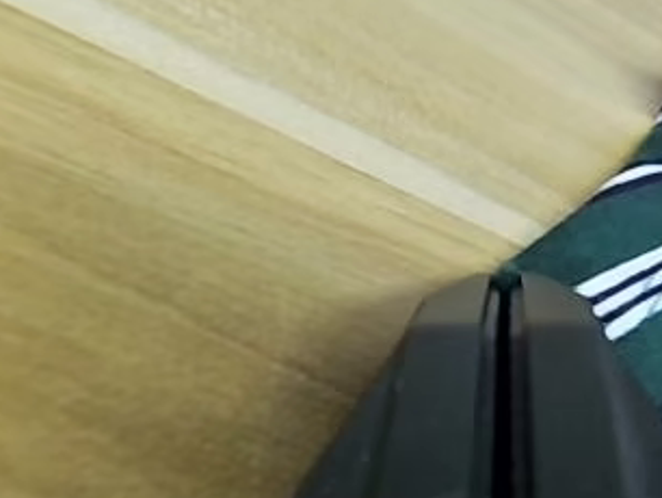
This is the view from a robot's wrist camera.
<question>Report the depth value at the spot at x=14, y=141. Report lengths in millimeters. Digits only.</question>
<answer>91</answer>
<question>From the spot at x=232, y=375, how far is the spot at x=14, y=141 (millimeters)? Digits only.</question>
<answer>39</answer>
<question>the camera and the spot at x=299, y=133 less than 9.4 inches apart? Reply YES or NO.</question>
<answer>YES.</answer>
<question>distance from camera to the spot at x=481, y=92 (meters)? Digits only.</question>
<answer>0.125</answer>
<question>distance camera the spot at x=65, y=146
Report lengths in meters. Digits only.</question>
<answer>0.093</answer>
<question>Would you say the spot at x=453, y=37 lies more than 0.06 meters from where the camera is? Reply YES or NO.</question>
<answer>YES.</answer>
